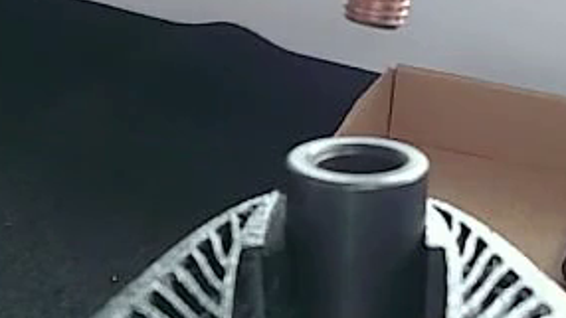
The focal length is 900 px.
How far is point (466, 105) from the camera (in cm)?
43.4
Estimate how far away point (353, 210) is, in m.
0.113
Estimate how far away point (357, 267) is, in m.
0.114
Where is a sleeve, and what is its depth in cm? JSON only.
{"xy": [353, 301], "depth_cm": 11.5}
